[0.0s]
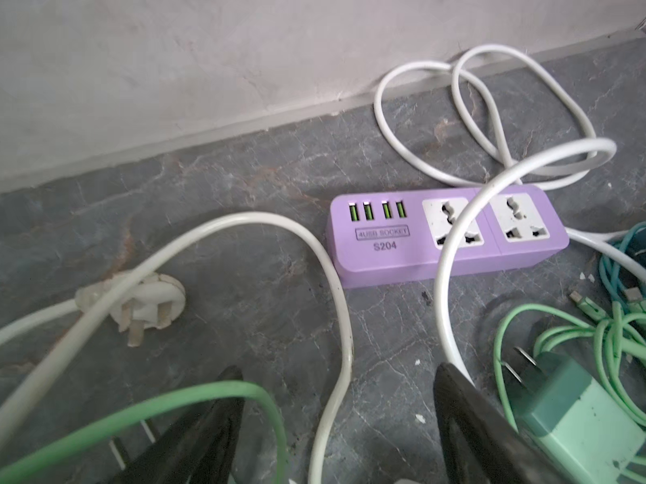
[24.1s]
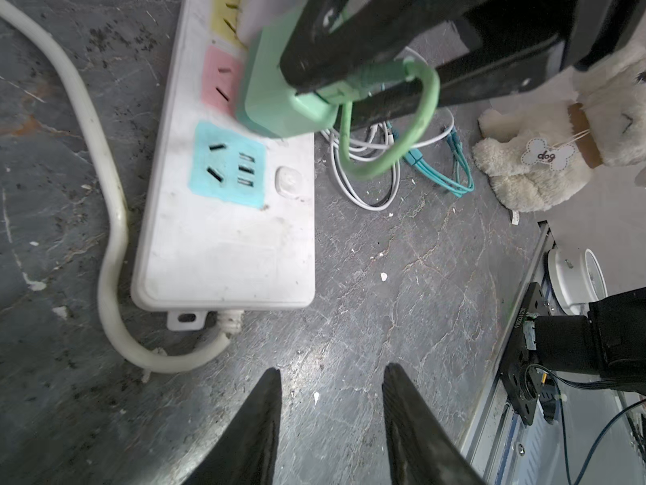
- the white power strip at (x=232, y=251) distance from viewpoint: 12.7 centimeters.
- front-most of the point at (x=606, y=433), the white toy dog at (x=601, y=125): The white toy dog at (x=601, y=125).
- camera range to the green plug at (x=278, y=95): 9.9 centimeters.
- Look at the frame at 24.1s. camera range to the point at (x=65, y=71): 12.0 centimeters.
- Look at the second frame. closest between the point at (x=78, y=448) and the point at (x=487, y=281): The point at (x=78, y=448).
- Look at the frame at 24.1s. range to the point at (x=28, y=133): 11.3 centimeters.
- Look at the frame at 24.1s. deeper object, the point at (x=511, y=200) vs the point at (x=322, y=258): The point at (x=511, y=200).
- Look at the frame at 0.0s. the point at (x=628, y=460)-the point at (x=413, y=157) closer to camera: The point at (x=628, y=460).
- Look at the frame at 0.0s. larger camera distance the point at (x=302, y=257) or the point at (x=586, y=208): The point at (x=586, y=208).
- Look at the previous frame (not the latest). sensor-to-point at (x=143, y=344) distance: 15.9 centimeters.
